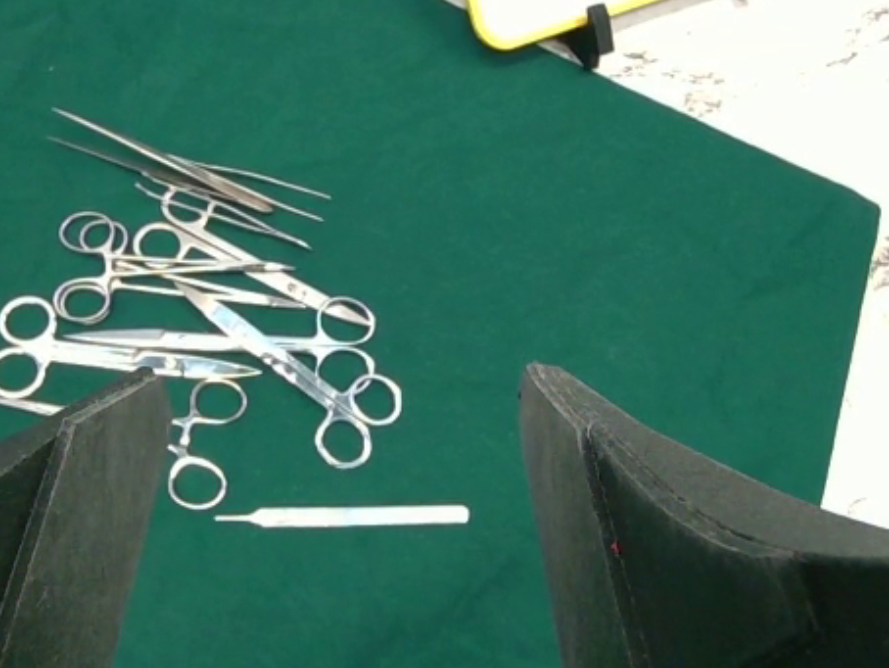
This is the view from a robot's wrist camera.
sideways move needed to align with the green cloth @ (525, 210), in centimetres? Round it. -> right 10
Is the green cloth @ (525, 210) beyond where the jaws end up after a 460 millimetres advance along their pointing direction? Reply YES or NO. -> NO
